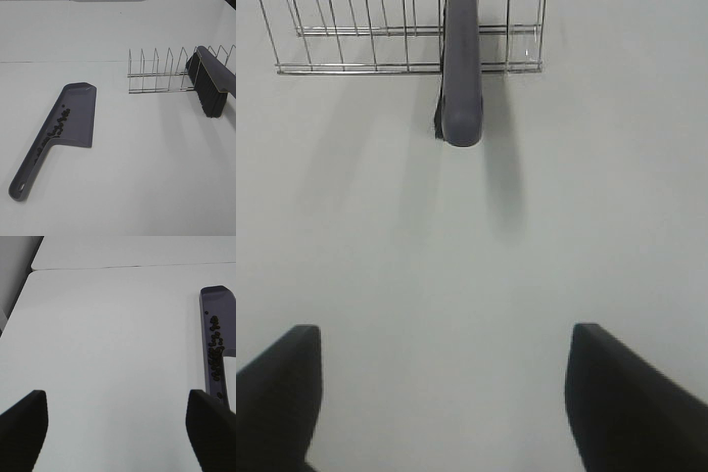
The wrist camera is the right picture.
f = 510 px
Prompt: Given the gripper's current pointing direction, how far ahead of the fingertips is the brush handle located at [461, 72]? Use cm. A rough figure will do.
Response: Roughly 27 cm ahead of the tips.

